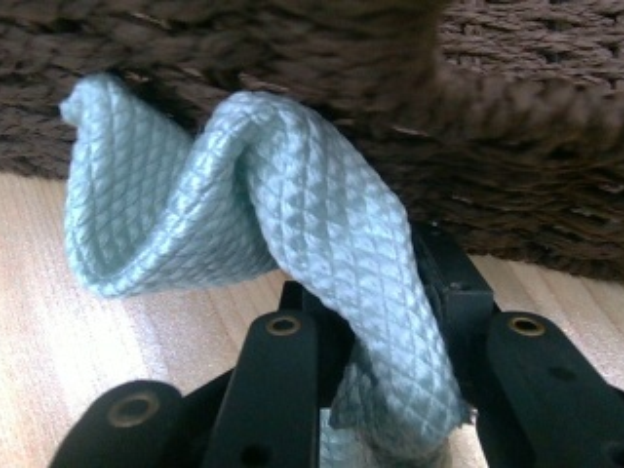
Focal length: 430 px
Does the point at <429, 199> fall at a range of less than 5 cm from the camera?
=> No.
Estimate the camera's range to the point at <41, 184>. Report lengths in cm.
=> About 14.4 cm.
Which is closer to where the photo was taken from, the point at <186, 330> or the pale blue-green quilted cloth located at <318, 242>?
=> The pale blue-green quilted cloth located at <318, 242>.
The point at <519, 43> — depth in cm?
=> About 13.7 cm.
